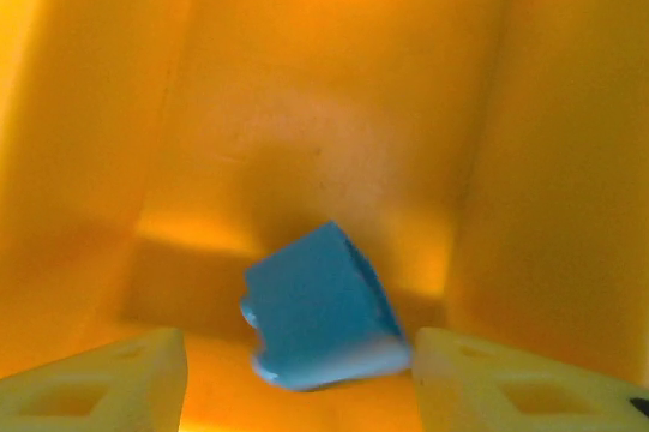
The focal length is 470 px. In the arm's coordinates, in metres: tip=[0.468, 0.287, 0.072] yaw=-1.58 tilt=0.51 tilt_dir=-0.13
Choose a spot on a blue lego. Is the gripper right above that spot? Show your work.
Blue lego: pixel (318, 309)
Going straight down, the gripper lands at: (295, 336)
Gap right in the picture ≈ 0.005 m
Gap up in the picture ≈ 0.005 m
Picture right, in the arm's axes = (cos(yaw), sin(yaw)) = (cos(-1.58), sin(-1.58)) = (-0.009, -1.000)
Picture up, in the arm's axes = (-sin(yaw), cos(yaw)) = (1.000, -0.009)
Move = gap right × picture right + gap up × picture up = 0.005 × (-0.009, -1.000) + 0.005 × (1.000, -0.009) = (0.005, -0.005) m
Goal = tip + move = (0.468, 0.287) + (0.005, -0.005) = (0.473, 0.282) m
Distance to move = √(0.005² + (-0.005)²) = 0.007 m
Lined up (within 0.02 m)? 0.007 < 0.02, so yes
